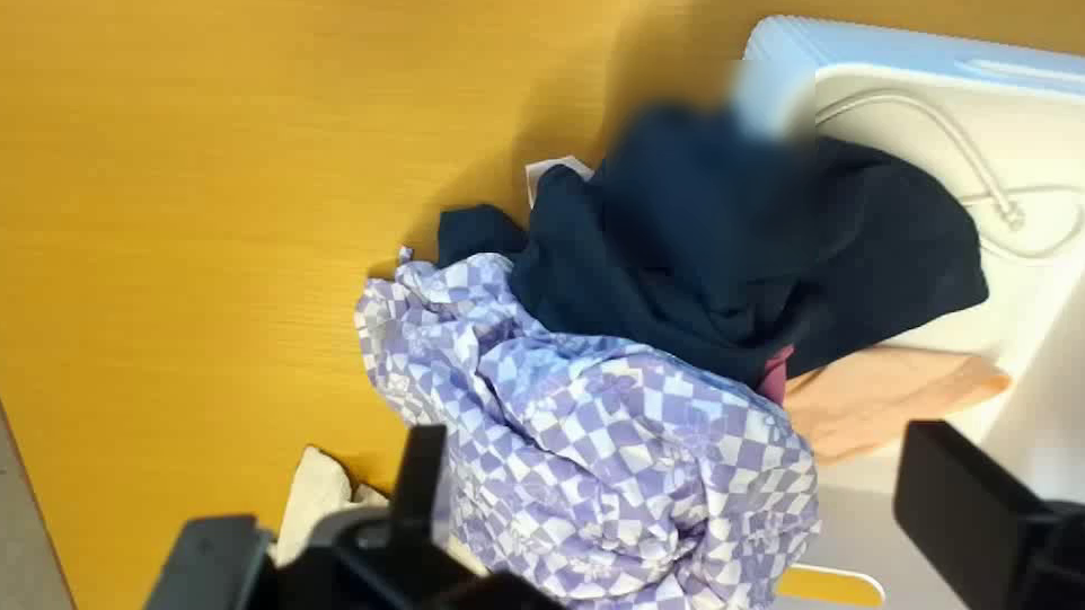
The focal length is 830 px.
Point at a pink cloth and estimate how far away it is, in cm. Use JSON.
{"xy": [773, 385], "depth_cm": 48.0}
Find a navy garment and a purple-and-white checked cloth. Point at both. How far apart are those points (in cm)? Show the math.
Navy garment: pixel (738, 246), depth ≈ 41.7 cm
Purple-and-white checked cloth: pixel (633, 469), depth ≈ 44.6 cm
Offset across the image ≈ 12.6 cm
Depth offset = 44.6 − 41.7 = 2.9 cm
Total distance = √(offset across the image² + depth offset²) = √(12.6² + 2.9²) = 12.9 cm
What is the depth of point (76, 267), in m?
0.644
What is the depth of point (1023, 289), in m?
0.591
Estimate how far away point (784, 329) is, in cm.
48.5
